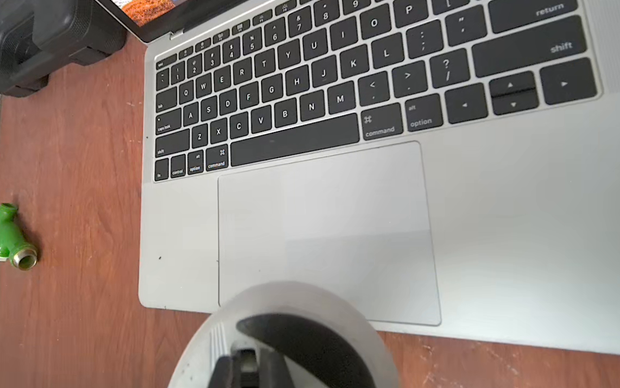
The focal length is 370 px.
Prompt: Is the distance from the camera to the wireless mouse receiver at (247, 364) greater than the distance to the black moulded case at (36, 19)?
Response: No

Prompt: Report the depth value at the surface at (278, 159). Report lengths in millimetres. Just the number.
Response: 238

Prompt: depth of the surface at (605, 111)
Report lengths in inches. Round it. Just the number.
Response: 7

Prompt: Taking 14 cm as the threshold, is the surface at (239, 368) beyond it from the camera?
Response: No

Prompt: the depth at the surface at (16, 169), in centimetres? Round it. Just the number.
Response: 42

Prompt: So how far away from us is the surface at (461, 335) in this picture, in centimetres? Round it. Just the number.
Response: 19

